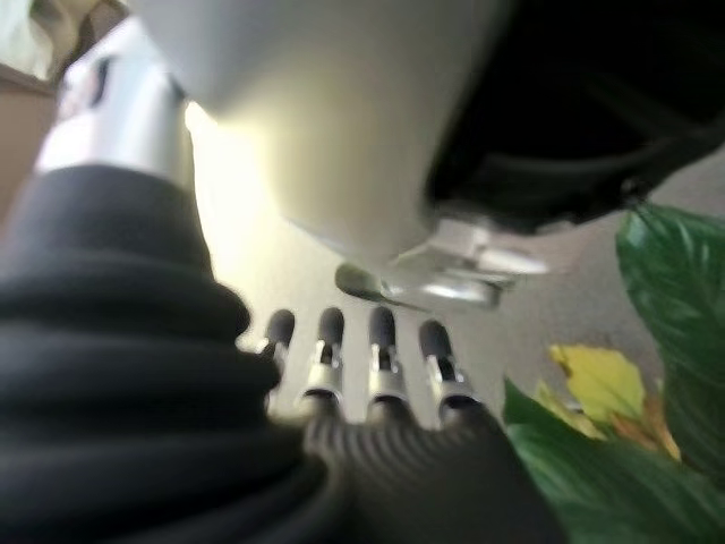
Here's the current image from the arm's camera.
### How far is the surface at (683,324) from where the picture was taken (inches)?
approximately 8.4 in

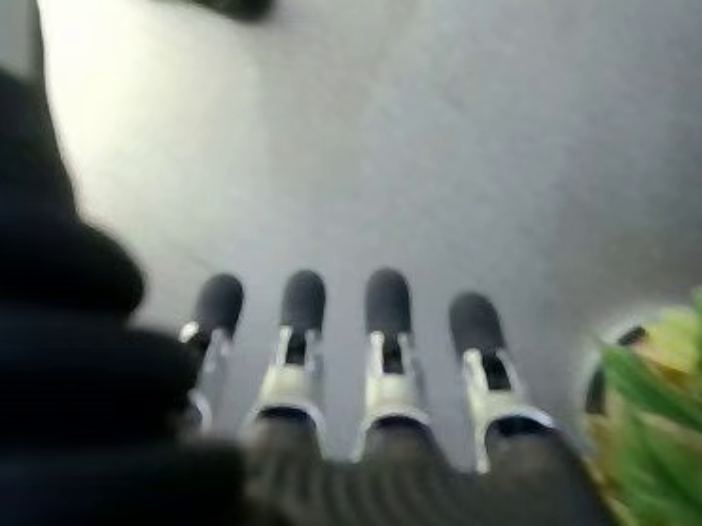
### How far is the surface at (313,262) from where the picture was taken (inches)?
approximately 21.0 in

